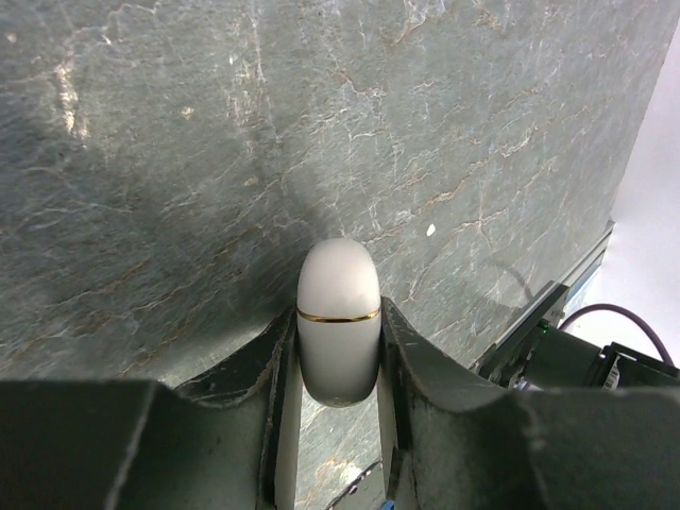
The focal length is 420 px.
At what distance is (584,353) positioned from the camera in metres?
0.38

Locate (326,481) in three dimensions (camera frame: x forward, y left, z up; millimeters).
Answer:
(221, 10, -120)

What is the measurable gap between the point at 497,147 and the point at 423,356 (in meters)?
0.17

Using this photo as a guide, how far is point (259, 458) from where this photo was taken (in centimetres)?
6.9

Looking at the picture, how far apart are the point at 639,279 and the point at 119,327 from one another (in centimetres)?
70.9

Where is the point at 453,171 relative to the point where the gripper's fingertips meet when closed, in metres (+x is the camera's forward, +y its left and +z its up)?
(0.053, -0.054, 0.060)

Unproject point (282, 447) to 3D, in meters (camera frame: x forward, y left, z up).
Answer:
(0.091, 0.014, -0.042)

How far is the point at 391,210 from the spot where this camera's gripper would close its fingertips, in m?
0.05

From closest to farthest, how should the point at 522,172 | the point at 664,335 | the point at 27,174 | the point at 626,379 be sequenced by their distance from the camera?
the point at 27,174 → the point at 522,172 → the point at 626,379 → the point at 664,335

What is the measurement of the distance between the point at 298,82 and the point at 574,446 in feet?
0.37

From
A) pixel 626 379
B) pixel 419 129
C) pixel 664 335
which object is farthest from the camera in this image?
pixel 664 335

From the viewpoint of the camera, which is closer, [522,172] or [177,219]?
[177,219]

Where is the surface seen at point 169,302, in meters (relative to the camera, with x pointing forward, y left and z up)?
(0.113, 0.048, -0.012)

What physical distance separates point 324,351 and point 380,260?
72mm

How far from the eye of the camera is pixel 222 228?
117 millimetres

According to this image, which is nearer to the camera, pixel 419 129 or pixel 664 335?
pixel 419 129

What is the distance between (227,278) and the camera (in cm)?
12.5

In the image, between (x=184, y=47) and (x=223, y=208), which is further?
(x=223, y=208)

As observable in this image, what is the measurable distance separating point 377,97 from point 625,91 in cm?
37.2

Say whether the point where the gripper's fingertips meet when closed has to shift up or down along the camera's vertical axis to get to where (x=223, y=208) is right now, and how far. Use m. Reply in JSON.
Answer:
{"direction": "up", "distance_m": 0.032}

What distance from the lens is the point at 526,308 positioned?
0.41 metres

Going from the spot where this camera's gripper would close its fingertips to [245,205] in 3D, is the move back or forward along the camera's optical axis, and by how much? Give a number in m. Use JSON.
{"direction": "back", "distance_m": 0.029}

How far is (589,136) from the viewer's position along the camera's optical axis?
35.5 centimetres

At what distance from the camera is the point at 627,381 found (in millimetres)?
342

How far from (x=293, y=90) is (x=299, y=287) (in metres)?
0.06

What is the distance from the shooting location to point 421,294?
224 mm

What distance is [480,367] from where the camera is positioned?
0.35 m
